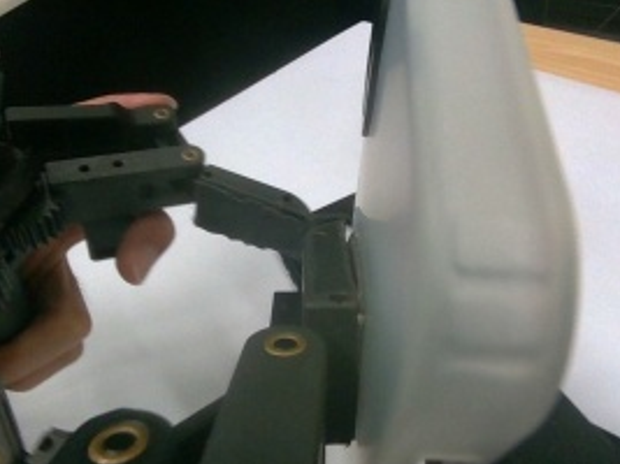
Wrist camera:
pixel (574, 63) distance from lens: 0.445 m.
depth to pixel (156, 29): 1.008 m.
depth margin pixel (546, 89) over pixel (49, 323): 0.223 m.
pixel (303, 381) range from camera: 0.066 m.
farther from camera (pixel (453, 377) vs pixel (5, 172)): Pixel (5, 172).
